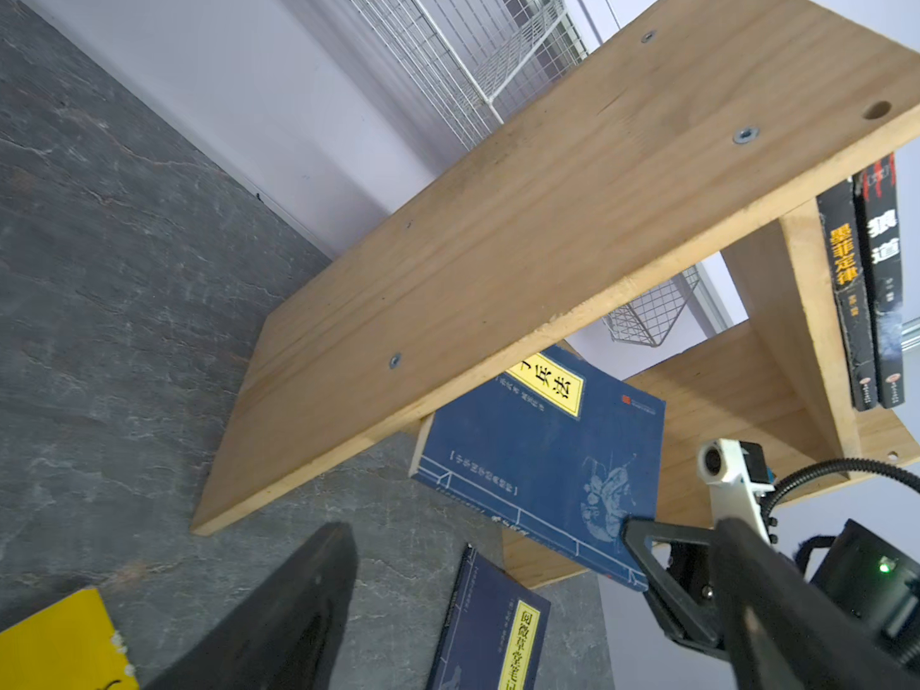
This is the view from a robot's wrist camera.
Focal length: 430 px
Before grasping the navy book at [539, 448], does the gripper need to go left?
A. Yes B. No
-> B
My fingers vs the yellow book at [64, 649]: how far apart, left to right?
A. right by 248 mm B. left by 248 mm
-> B
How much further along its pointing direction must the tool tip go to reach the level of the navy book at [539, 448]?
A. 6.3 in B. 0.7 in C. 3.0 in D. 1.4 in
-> A
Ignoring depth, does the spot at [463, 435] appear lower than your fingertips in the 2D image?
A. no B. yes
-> A
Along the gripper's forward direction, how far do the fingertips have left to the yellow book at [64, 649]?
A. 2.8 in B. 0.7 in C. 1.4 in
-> A
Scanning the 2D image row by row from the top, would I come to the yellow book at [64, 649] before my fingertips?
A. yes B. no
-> B
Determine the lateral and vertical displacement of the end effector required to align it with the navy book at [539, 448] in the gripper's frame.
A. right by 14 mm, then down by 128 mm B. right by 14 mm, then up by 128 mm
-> A
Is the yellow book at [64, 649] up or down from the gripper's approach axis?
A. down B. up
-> A
